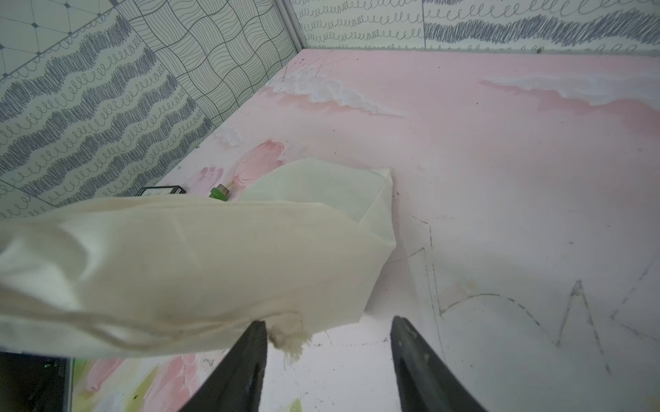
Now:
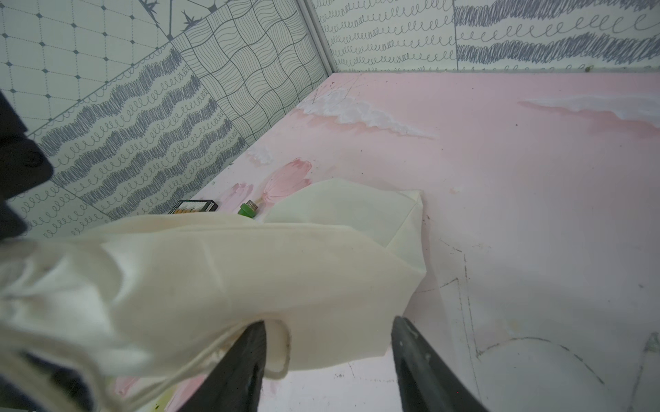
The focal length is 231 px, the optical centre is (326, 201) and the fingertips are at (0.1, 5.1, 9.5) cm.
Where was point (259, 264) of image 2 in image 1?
[233, 243]
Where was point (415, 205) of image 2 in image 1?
[386, 182]
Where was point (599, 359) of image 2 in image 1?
[537, 306]
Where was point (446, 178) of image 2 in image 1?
[413, 155]
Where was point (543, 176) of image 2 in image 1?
[498, 151]
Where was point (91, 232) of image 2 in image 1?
[44, 215]
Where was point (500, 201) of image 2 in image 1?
[461, 175]
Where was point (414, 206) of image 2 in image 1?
[384, 183]
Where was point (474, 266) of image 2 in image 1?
[438, 235]
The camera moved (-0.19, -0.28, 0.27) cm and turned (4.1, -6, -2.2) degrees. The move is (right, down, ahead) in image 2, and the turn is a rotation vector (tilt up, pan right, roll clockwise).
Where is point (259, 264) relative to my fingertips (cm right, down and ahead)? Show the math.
Same point in image 1: (233, 243)
Lens distortion: small, but non-square pixels can throw off triangulation
Estimated depth ≈ 9.1 cm
Right of the camera ≈ -2.7 cm
Down from the camera ≈ 2.3 cm
Offset = (right, down, depth) − fingertips = (-2.7, 2.3, 9.1) − (0.1, 5.1, 9.5) = (-2.8, -2.8, -0.4) cm
Between the fingers? no
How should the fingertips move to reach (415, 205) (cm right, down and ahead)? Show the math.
Same point in image 1: (386, 182)
Lens distortion: small
Without the rotation = (386, 182) rotated by (-4.1, 6, 2.2) degrees = (413, 201)
Shift in y = 201 − 205 = -4 px, too small to triangulate
Estimated depth ≈ 26.2 cm
Right of the camera = (x − centre x) × depth / focal length = (415 − 326) × 26.2 / 231 = 10.1 cm
Down from the camera = (y − centre y) × depth / focal length = (205 − 201) × 26.2 / 231 = 0.5 cm
Offset = (right, down, depth) − fingertips = (10.1, 0.5, 26.2) − (0.1, 5.1, 9.5) = (10.0, -4.6, 16.7) cm
Between the fingers? no
